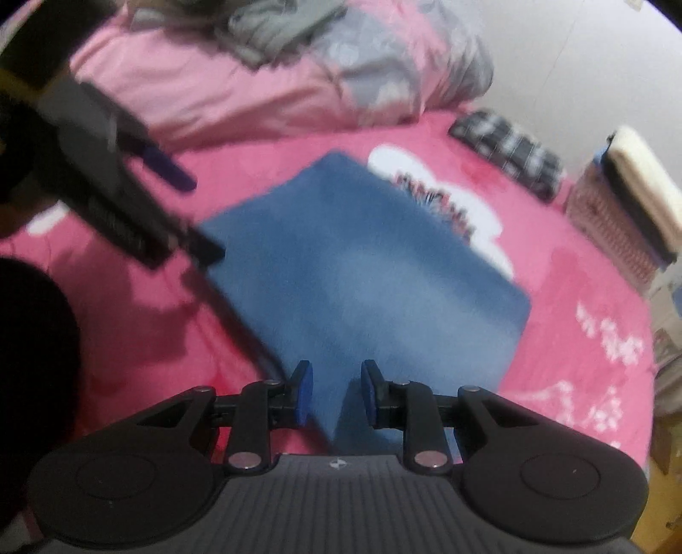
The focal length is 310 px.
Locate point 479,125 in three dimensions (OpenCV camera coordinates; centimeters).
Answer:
(29.9, -35.0, 55.5)

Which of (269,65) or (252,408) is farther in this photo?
(269,65)

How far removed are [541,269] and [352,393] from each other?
0.986ft

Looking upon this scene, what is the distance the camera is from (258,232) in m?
0.217

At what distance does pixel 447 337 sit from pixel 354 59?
38.3cm

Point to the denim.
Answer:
(362, 277)

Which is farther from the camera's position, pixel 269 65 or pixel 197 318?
pixel 269 65

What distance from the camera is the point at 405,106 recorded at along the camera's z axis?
0.433 m

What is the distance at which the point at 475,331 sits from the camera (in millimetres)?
222

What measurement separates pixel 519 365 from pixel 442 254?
121mm

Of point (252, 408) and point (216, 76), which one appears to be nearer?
point (252, 408)

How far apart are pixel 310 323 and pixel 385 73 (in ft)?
1.283

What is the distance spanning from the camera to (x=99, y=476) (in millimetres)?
41

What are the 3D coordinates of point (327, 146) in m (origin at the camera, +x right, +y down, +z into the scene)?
(-0.012, -0.184, 0.373)

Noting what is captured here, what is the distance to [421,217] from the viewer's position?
25.8 centimetres

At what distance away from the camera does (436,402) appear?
3.44 inches

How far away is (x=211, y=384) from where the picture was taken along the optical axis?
0.193 m

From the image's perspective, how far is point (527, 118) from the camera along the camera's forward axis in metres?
1.108
